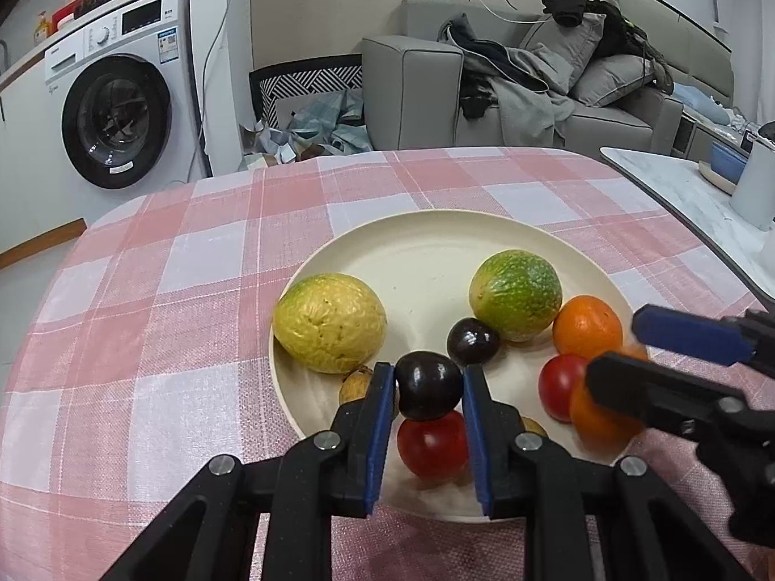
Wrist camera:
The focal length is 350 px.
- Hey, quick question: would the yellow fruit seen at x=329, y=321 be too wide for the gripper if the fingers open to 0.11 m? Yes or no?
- No
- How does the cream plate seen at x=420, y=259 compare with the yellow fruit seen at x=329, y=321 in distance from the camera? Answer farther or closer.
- Farther
